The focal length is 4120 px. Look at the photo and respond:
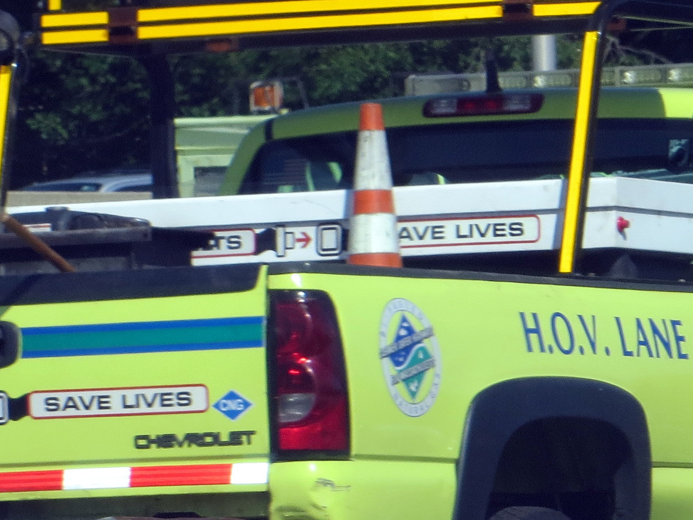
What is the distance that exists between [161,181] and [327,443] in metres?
6.21

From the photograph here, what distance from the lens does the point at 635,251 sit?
12.1m

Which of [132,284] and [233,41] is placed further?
[233,41]

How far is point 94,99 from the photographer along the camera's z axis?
6044 centimetres

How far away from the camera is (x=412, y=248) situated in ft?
40.6

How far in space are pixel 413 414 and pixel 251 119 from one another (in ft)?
68.8

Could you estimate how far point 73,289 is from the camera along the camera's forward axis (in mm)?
10074

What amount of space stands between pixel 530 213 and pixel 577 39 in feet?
102

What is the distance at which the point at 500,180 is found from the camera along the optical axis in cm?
1419

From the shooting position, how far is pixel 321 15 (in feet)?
44.8

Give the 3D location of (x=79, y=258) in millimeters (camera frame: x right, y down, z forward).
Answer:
(-718, -5, 11067)

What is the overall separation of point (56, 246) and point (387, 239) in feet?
2.97

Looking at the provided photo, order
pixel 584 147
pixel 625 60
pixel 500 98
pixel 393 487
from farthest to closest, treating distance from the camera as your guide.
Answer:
pixel 625 60, pixel 500 98, pixel 584 147, pixel 393 487

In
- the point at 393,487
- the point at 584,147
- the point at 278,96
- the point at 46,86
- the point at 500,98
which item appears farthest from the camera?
the point at 46,86

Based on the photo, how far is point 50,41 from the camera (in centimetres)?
1396

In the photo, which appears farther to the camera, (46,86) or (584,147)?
(46,86)

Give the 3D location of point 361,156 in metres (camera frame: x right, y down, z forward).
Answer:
(0.04, -0.29, 11.36)

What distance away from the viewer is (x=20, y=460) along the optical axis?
10.2 m

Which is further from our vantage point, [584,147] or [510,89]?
[510,89]

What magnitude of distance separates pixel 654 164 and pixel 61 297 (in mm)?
3906

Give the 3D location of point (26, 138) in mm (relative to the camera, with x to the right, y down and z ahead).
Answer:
(-5016, -1903, 64506)

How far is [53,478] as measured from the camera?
1007cm

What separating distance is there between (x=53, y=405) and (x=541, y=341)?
133 centimetres
